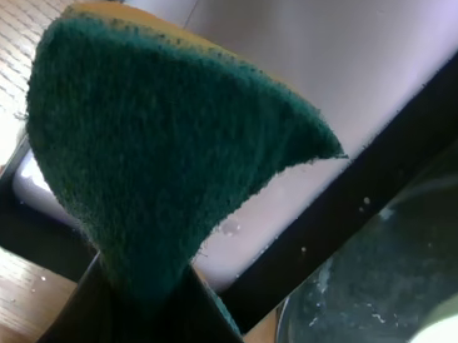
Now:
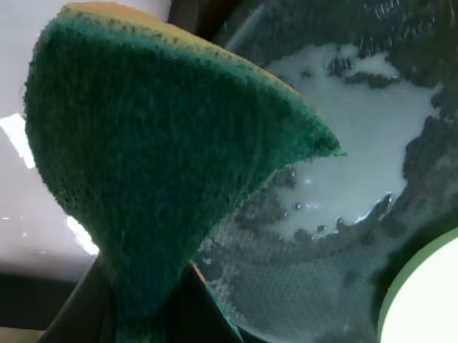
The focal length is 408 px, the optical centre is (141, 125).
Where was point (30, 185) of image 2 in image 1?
hidden
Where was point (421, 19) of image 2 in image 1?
out of view
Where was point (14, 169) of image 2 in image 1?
hidden
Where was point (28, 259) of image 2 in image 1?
hidden
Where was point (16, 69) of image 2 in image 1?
hidden
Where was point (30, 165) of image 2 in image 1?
hidden
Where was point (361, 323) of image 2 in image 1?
out of view
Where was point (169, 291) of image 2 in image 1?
on the gripper
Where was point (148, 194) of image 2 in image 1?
on the gripper
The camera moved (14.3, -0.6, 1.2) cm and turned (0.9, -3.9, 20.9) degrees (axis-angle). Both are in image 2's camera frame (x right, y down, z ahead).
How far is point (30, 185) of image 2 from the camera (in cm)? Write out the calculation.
In image 1: hidden, so can't triangulate
Depth ≈ 24.7 cm
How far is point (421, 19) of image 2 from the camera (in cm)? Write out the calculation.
In image 1: out of view, so can't triangulate
Depth ≈ 23.2 cm
